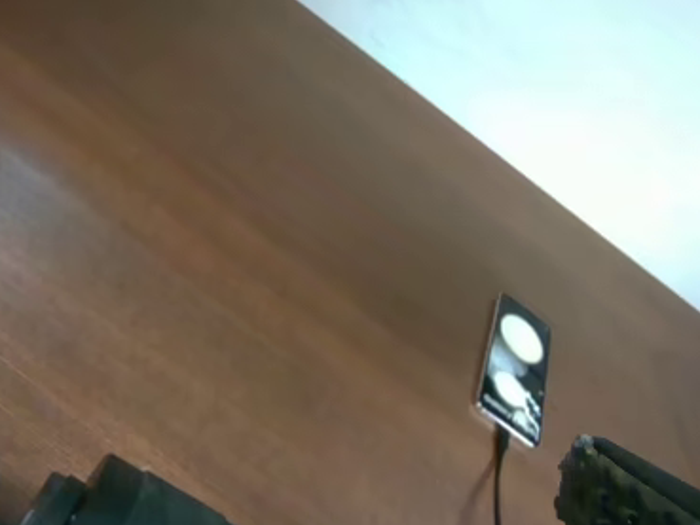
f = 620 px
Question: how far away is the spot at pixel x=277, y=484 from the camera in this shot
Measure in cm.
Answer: The camera sees the spot at pixel x=277, y=484 at a depth of 41.8 cm.

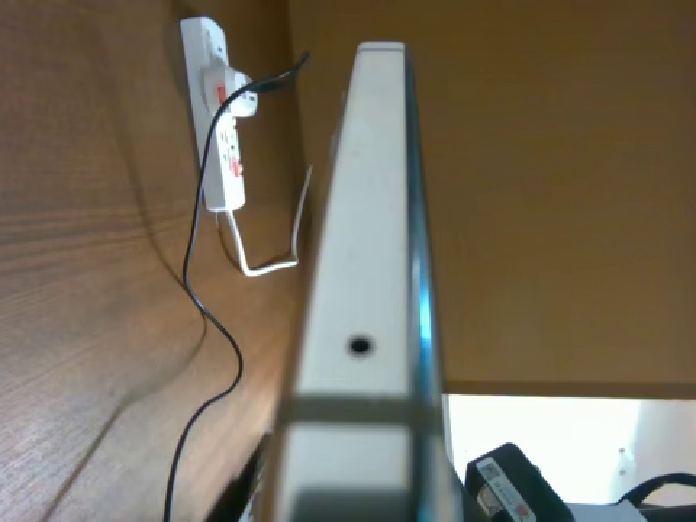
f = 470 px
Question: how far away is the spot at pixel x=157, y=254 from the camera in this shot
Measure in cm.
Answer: The camera sees the spot at pixel x=157, y=254 at a depth of 44.7 cm.

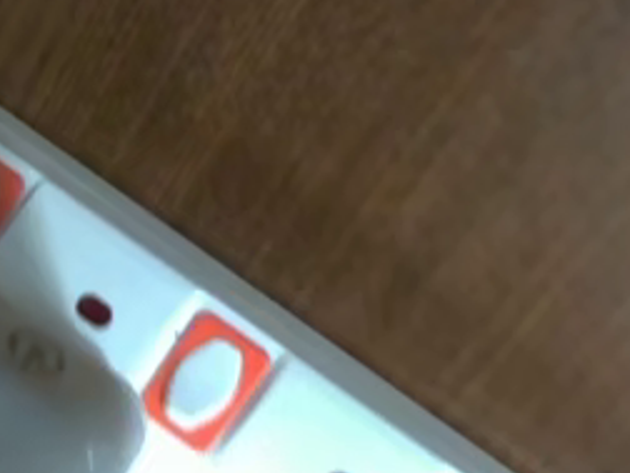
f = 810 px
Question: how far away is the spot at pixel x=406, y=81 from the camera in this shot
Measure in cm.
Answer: The camera sees the spot at pixel x=406, y=81 at a depth of 15.3 cm.

